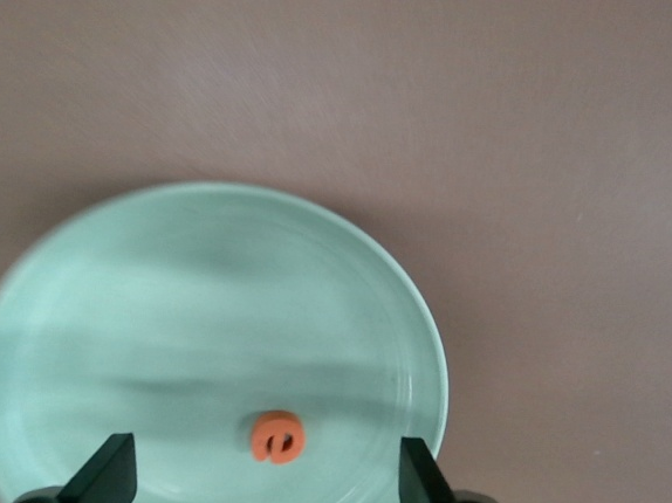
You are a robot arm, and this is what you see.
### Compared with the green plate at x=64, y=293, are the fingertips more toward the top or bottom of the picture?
bottom

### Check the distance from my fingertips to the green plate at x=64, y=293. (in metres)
0.102 m

